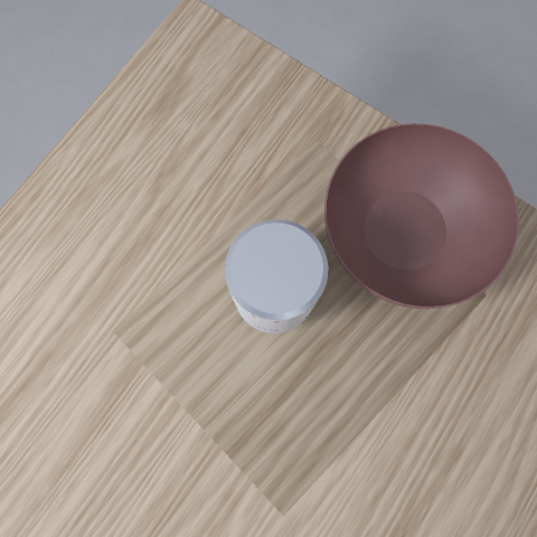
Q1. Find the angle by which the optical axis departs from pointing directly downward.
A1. About 13°

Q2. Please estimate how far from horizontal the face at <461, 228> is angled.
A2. About 34°

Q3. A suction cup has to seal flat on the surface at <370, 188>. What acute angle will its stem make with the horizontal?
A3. About 56°

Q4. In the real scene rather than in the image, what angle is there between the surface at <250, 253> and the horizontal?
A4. About 0°

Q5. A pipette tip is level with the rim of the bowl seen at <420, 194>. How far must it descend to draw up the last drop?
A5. About 5.1 centimeters

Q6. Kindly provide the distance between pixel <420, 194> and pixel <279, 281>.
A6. About 20.5 centimeters

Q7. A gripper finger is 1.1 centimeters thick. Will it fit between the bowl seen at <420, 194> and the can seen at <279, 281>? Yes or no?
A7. Yes

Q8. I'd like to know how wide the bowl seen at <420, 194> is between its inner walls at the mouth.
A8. About 16.2 centimeters

